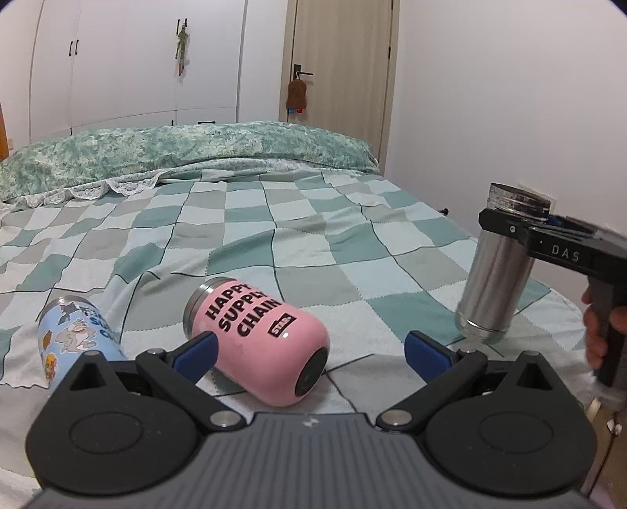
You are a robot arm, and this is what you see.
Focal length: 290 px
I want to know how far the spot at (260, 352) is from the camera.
From where the picture was taken, the spot at (260, 352) is about 7.9 inches away.
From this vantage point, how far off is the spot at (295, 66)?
Seen from the camera, the spot at (295, 66) lies at a depth of 69.9 inches.
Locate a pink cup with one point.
(260, 340)
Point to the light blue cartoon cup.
(74, 338)
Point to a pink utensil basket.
I can't spot any pink utensil basket.
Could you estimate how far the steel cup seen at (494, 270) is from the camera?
The estimated depth of the steel cup seen at (494, 270) from the camera is 8.7 inches.
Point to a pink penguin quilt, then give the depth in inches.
I can't spot any pink penguin quilt.
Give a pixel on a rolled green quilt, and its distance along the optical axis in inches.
(188, 152), 32.6 inches
